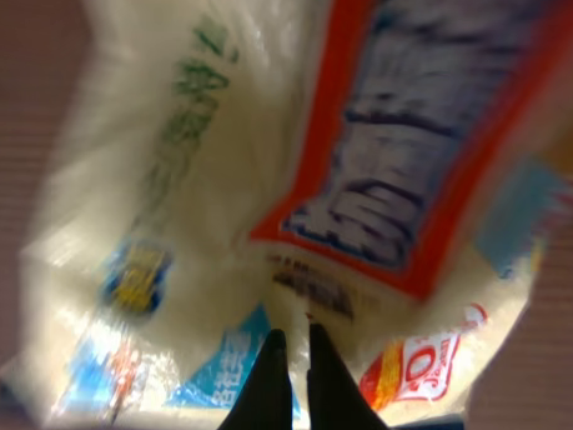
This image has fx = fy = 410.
The distance between the lens and the spot at pixel (39, 224) is 0.122 meters.
Along the camera's viewing axis, the spot at pixel (559, 19) is 0.100 meters out.
The distance between the camera and the spot at pixel (202, 90) comes out to 0.106 meters.
The camera sees the spot at pixel (430, 186) at a depth of 0.109 meters.
The camera sees the spot at pixel (441, 255) at a depth of 0.111 meters.
The spot at pixel (382, 111) appears at a camera distance of 0.105 meters.
